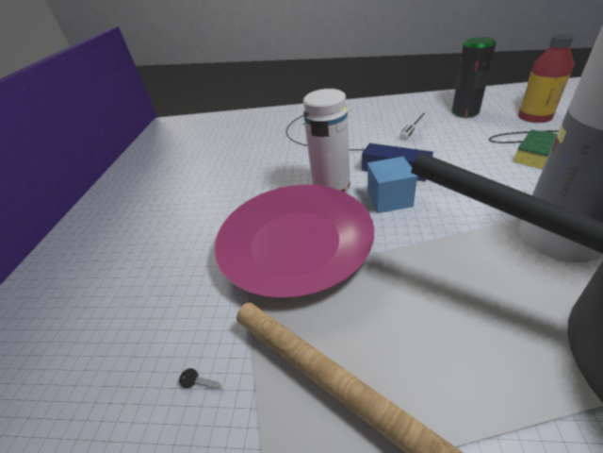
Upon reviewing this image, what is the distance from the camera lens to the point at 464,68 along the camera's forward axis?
608 mm

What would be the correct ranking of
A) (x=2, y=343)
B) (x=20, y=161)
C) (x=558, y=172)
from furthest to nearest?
(x=20, y=161) > (x=2, y=343) > (x=558, y=172)

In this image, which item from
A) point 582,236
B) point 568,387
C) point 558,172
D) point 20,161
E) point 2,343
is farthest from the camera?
point 20,161

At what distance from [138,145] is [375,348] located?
0.693m

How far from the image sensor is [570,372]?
29.2 centimetres

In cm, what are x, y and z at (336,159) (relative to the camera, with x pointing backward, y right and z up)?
(-47.7, 5.1, 9.7)

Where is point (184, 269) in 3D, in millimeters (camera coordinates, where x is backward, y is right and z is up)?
(-449, -159, -58)

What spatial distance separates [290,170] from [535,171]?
1.279 ft

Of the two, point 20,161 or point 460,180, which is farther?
point 20,161

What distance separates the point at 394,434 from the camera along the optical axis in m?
0.256

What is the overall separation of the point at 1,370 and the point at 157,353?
179 mm

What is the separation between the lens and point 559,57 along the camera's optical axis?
21.49 inches

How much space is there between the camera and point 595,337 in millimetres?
270

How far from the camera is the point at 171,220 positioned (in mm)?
534

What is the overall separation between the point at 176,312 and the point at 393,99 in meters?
0.656

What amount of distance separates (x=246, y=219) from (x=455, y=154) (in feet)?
1.226

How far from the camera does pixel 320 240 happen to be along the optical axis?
1.472ft

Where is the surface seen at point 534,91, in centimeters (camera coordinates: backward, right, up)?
(-58.7, 41.2, 23.9)

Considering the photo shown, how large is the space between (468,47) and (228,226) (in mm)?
519

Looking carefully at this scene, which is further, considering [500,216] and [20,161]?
[20,161]

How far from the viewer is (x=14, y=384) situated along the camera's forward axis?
0.354 meters

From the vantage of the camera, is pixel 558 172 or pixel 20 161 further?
pixel 20 161

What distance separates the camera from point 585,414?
0.269m
